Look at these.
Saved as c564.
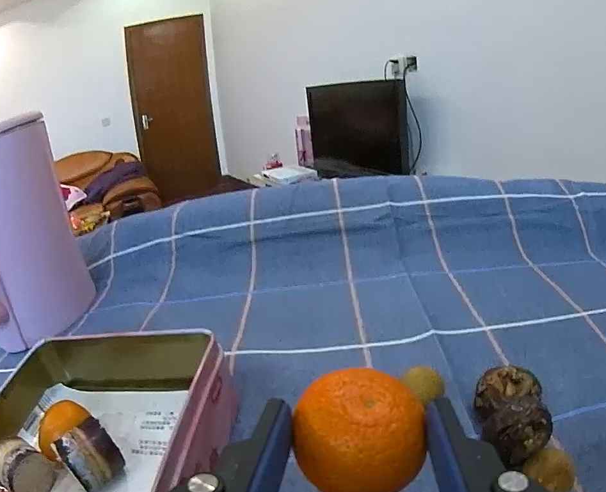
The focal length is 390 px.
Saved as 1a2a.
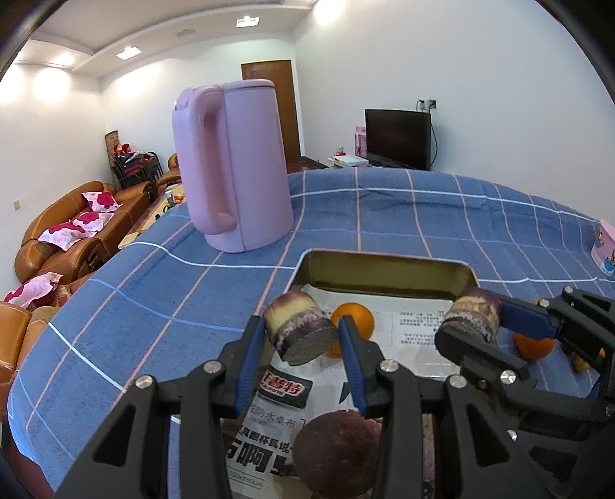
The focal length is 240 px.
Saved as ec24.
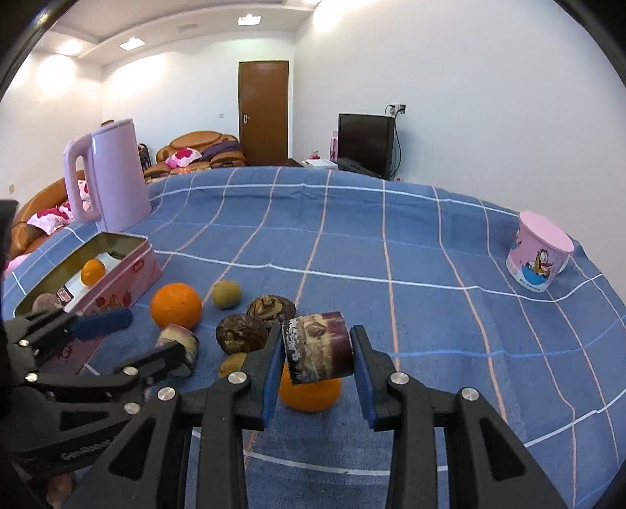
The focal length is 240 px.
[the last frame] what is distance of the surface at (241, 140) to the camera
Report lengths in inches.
143.8 inches
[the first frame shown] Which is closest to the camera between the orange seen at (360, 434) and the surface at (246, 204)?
the orange seen at (360, 434)
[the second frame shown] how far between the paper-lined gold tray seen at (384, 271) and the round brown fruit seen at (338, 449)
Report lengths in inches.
6.0 inches
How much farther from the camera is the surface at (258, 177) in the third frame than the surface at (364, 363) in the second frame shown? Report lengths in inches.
12.1 inches
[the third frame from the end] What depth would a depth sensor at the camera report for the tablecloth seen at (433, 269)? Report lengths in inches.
13.5 inches
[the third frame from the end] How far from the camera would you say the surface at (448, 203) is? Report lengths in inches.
15.1 inches
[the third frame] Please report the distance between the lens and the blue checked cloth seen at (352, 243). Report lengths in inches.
12.2 inches
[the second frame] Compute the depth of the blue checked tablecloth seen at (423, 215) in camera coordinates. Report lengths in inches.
12.5 inches
